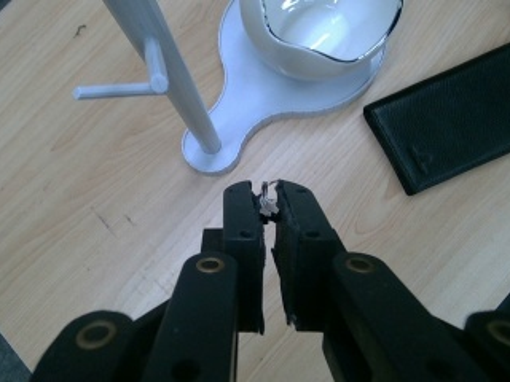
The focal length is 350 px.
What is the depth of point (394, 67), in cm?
34.0
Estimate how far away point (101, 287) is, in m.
0.33
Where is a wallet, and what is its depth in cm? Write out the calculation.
Pixel: (478, 110)
Edges: (460, 65), (500, 156)
Span in the image = √((500 - 460)² + (156 - 65)²) = 99 px
Actual span ≈ 9.0 cm
Depth = focal length · actual span / span in the image = 350 · 9.0 / 99 = 31.8 cm
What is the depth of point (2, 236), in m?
0.35
